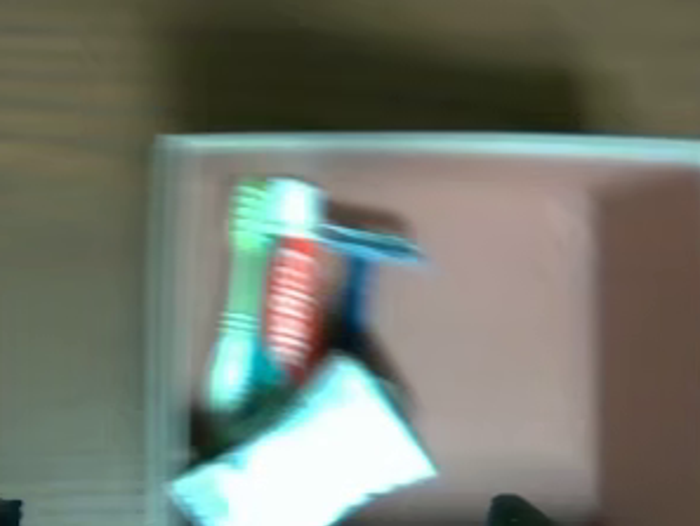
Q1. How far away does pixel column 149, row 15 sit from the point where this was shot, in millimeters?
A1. 332 millimeters

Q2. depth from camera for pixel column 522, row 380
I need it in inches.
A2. 14.1 inches

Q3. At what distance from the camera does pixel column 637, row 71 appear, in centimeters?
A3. 37.6 centimeters

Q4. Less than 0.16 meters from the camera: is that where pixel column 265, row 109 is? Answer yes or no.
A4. no

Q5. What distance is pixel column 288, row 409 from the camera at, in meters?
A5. 0.295 meters

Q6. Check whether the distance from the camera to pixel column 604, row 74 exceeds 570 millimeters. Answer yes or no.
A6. no

